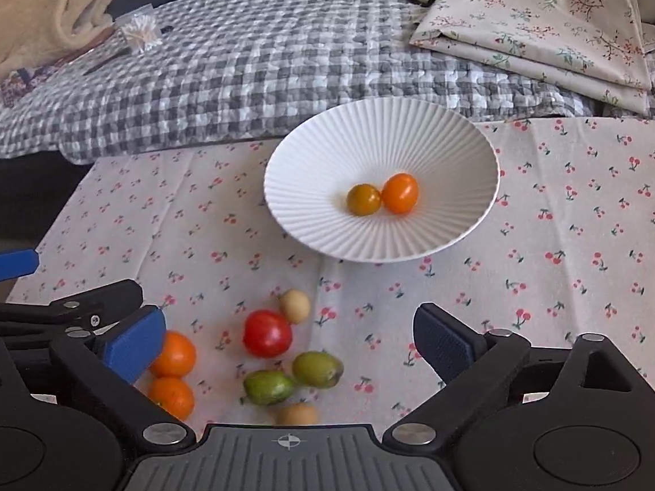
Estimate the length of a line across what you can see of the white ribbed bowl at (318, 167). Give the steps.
Real span ≈ 21.2 cm
Edges: (265, 196), (498, 165)
Span in pixels = √((498 - 265)² + (196 - 165)²) = 235 px
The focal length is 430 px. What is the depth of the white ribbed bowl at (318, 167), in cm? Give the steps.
Depth = focal length · real span / span in pixels = 430 · 21.2 / 235 = 38.8 cm
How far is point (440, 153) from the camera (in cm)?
39.8
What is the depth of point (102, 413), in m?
0.06
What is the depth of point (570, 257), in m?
0.30
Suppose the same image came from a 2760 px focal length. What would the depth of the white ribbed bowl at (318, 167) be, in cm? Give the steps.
Depth = focal length · real span / span in pixels = 2760 · 21.2 / 235 = 249.0 cm
